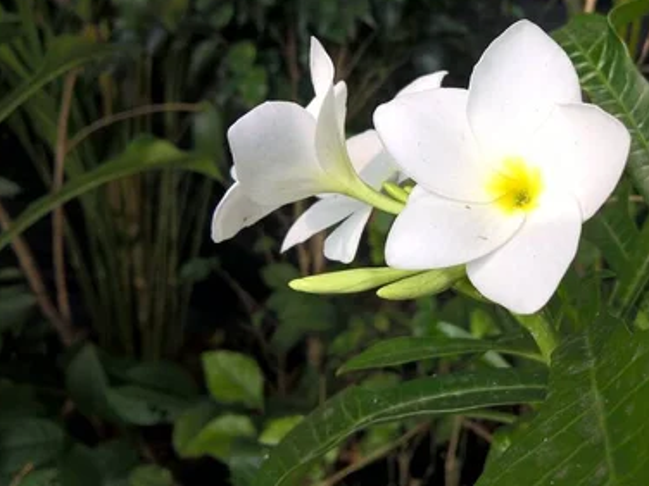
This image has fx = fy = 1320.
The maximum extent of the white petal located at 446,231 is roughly four centimetres.
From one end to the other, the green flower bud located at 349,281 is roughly four centimetres.
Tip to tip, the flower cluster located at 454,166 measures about twelve centimetres.
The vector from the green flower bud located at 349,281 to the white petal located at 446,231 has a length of four centimetres.
